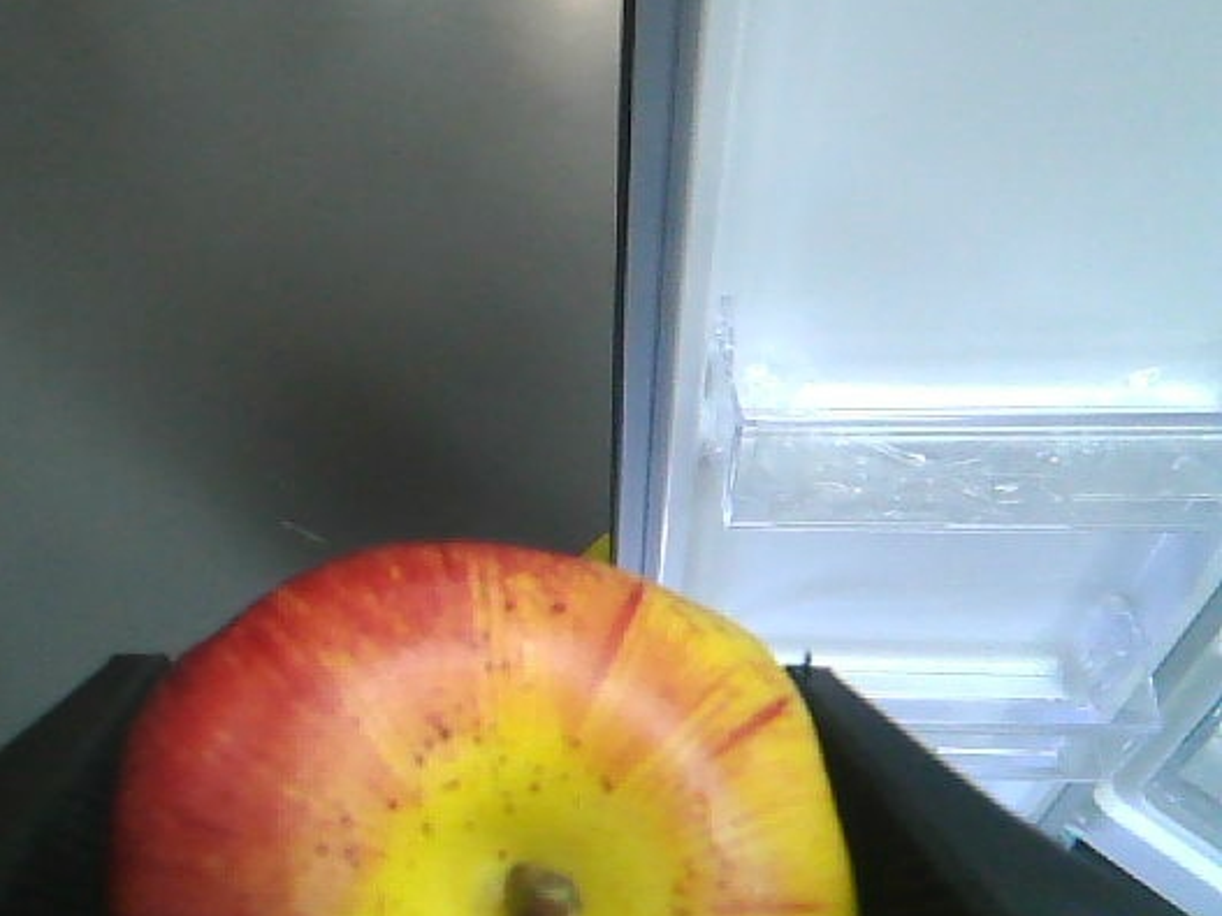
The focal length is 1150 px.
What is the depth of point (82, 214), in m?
1.872
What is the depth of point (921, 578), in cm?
69.9
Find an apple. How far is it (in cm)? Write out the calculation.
Position in the image: (476, 796)
Opposite edges: (117, 796), (831, 796)
Apparent size = 831 - 117 = 714 px
Physical size ≈ 5.8 cm
Distance = focal length * physical size / apparent size = 1150 * 5.8 / 714 = 9.3 cm
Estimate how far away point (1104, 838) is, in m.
1.044
